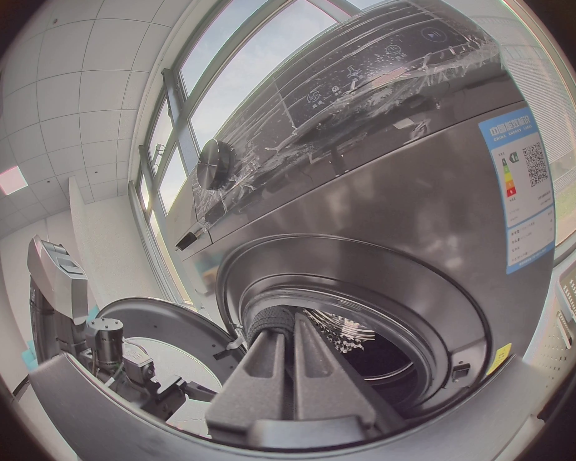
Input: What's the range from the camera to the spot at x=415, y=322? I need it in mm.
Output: 116 millimetres
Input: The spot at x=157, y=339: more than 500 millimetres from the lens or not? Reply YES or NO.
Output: NO
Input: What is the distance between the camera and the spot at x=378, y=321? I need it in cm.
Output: 13.3 centimetres
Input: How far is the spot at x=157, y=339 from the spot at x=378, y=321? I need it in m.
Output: 0.402 metres
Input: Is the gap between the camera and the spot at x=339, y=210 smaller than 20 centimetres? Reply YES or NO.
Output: YES
